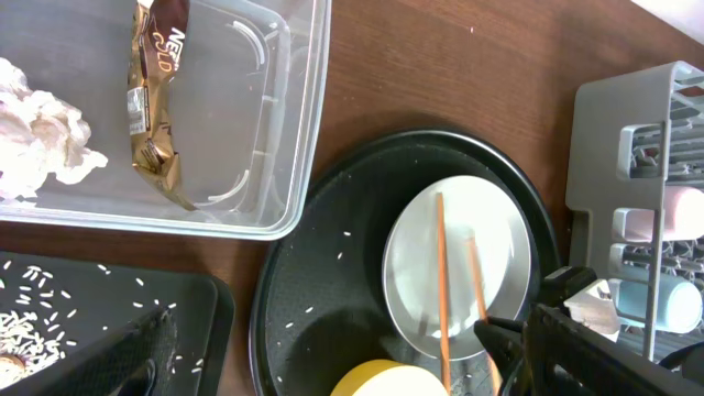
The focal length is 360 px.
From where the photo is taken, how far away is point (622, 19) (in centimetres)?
51.6

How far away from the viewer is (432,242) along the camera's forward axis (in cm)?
36.8

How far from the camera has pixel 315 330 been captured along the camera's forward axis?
1.042 ft

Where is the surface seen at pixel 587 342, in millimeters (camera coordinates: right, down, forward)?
(47, 29, 71)

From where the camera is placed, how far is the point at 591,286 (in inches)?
10.96

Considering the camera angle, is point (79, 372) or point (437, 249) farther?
point (437, 249)

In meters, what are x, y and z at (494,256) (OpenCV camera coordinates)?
(0.159, 0.065, 0.400)

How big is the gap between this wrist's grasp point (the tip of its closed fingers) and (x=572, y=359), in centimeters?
5.2

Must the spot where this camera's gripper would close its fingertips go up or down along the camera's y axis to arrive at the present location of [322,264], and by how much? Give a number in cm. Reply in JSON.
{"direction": "down", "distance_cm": 2.5}

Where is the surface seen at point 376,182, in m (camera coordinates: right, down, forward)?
(0.023, -0.016, 0.344)

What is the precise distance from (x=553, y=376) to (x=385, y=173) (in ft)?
0.897

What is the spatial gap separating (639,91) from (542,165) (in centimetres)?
12.8

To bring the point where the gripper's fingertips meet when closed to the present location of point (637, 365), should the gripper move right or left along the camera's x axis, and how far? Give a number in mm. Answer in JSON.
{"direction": "right", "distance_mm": 51}

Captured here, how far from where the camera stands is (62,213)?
0.236 m

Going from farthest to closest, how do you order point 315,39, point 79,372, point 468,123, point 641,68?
1. point 641,68
2. point 468,123
3. point 315,39
4. point 79,372

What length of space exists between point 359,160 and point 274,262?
0.119 meters

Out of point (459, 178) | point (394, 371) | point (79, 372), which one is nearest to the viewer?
point (79, 372)

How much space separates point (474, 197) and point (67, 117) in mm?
351

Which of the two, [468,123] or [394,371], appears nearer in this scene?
[394,371]

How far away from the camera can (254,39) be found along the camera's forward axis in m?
0.296

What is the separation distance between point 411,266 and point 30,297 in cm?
30.1

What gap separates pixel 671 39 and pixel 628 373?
0.745m

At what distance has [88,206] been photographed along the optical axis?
0.808 feet

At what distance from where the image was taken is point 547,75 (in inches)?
17.71

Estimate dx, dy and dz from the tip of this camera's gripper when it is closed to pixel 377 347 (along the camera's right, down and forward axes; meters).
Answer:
(0.025, 0.109, 0.248)

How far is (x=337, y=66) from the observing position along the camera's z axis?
1.093 feet

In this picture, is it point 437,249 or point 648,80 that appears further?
point 648,80
